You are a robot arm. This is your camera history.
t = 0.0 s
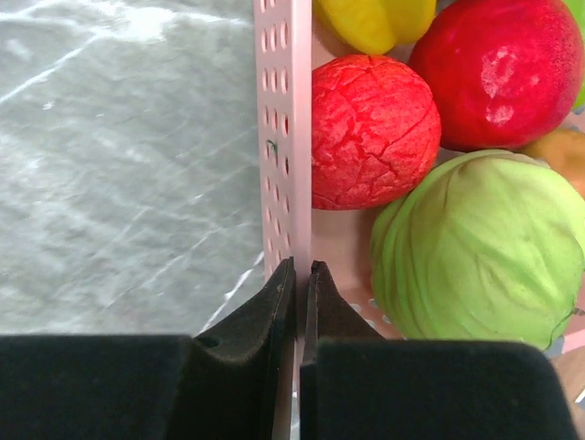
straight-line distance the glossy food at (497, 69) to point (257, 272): 15.9 centimetres
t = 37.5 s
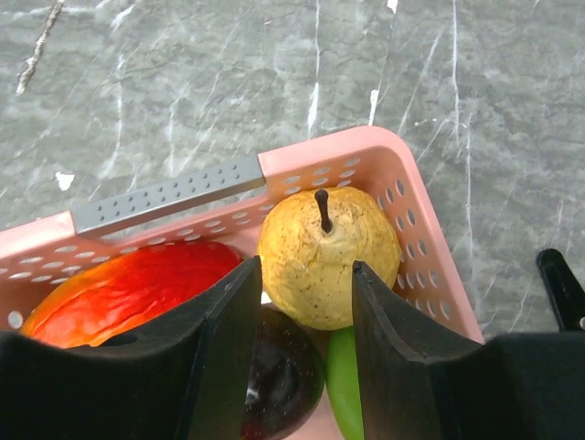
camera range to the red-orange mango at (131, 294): 19.0 centimetres
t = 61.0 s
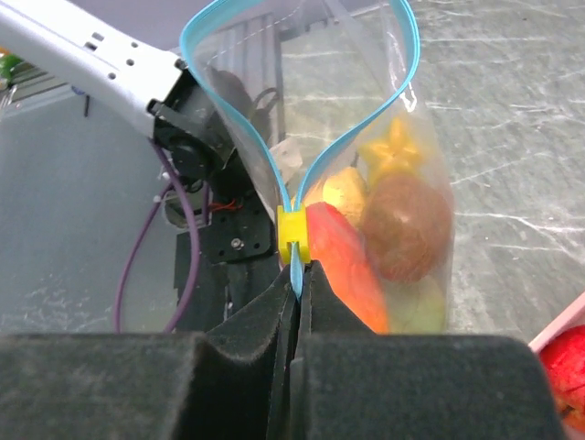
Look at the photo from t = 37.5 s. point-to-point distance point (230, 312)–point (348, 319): 9.5 centimetres
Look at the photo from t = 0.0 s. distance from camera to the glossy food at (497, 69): 15.1 centimetres
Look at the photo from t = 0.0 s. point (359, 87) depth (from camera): 15.1 centimetres
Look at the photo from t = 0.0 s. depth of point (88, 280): 21.0 centimetres
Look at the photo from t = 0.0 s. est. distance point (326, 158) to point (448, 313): 7.6 centimetres
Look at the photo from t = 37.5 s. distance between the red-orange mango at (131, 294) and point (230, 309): 11.0 centimetres
